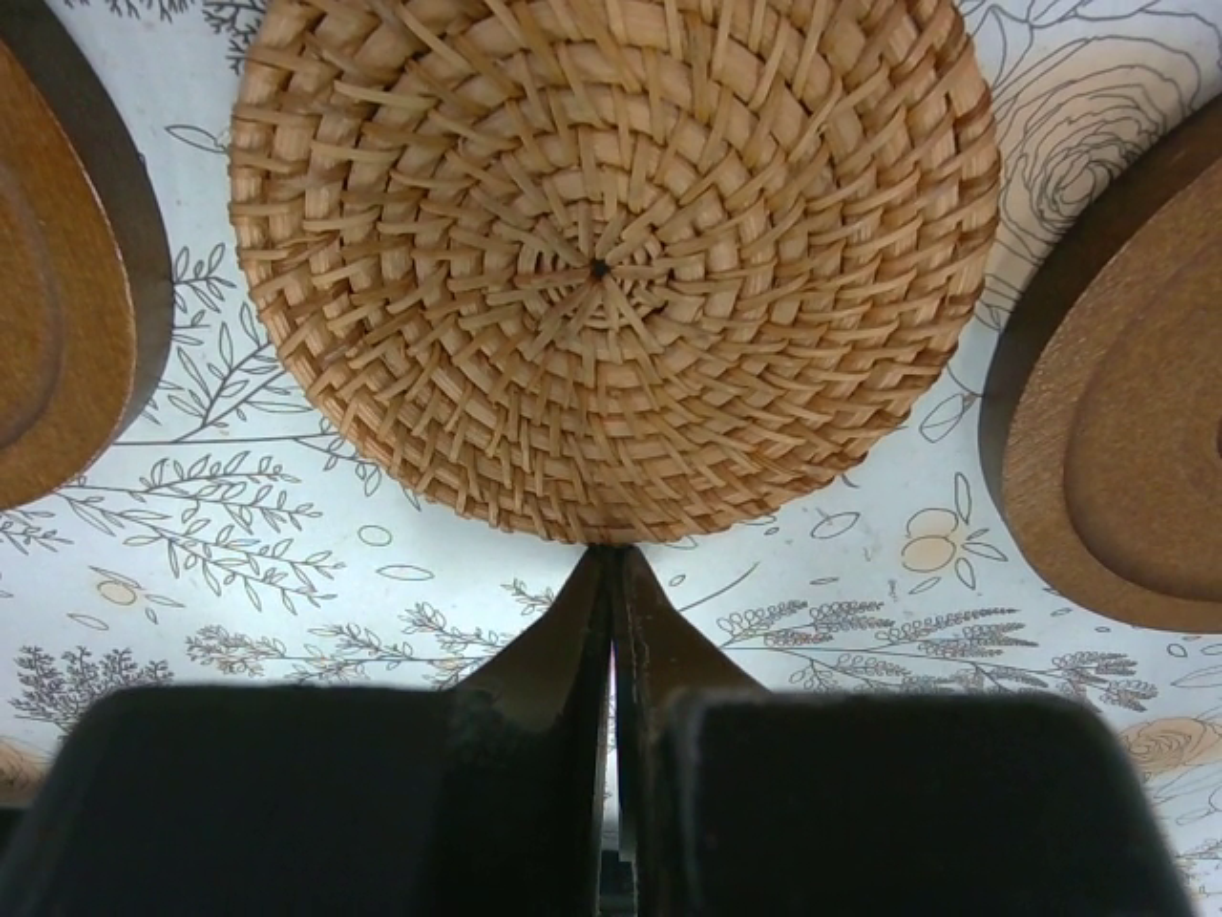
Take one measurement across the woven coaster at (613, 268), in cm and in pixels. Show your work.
Actual size ≈ 10.5 cm
Opposite edges: (245, 271), (982, 271)
Size in the image = 982 - 245 = 737 px
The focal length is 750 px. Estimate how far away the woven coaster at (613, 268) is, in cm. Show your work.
Depth = focal length · actual size / size in the image = 750 · 10.5 / 737 = 10.7 cm
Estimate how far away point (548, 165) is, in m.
0.097
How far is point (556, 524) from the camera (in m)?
0.138
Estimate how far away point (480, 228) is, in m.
0.103
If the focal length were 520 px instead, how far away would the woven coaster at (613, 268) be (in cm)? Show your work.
Depth = focal length · actual size / size in the image = 520 · 10.5 / 737 = 7.4 cm
